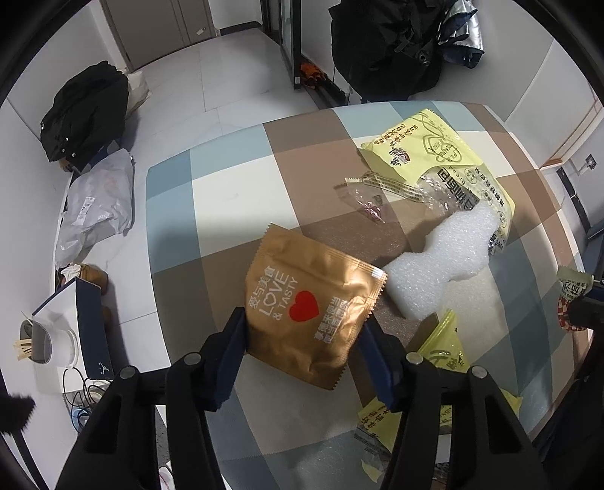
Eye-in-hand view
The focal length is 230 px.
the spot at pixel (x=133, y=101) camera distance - 29.7 in.
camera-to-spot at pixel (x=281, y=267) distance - 4.1 in.
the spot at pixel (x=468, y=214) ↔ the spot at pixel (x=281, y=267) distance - 4.3 in.
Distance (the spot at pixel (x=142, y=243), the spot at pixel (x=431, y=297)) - 28.7 in.
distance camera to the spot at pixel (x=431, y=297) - 4.0 in.
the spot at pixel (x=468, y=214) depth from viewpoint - 4.3 in.
